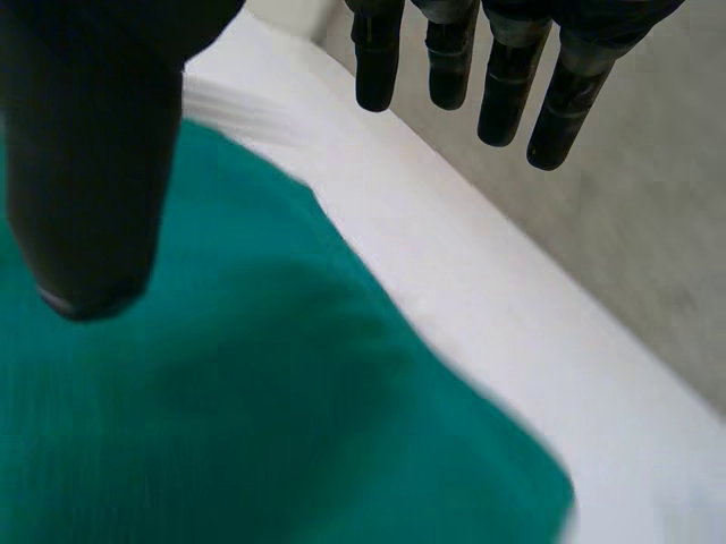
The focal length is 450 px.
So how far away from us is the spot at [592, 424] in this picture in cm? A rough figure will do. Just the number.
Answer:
32
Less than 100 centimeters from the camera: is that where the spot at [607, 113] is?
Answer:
Yes
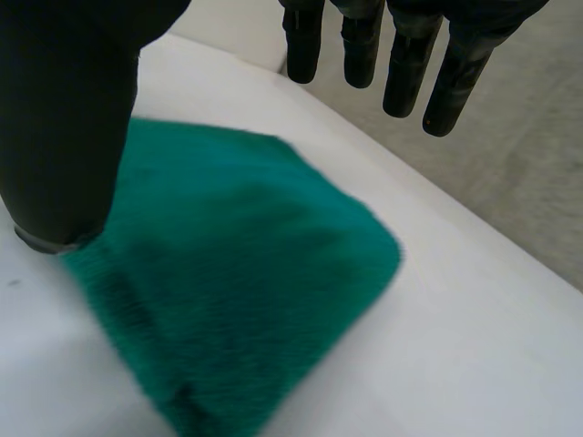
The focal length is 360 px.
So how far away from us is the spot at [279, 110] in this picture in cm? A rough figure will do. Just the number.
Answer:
60
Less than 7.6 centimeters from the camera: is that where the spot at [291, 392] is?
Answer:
No
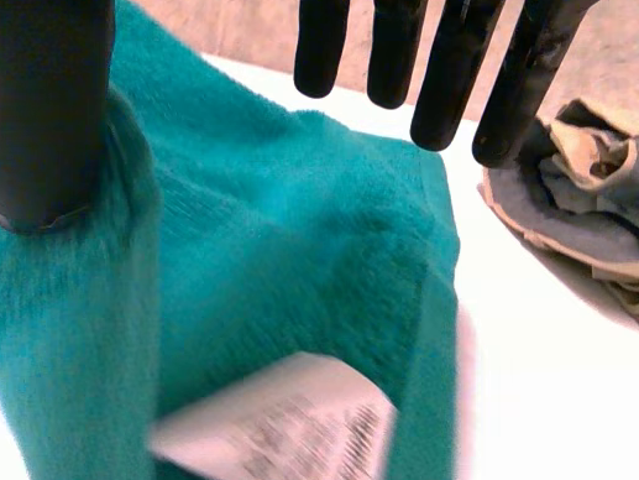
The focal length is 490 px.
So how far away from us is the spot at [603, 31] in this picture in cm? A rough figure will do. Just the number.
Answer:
56
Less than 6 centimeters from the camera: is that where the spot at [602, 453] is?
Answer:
No
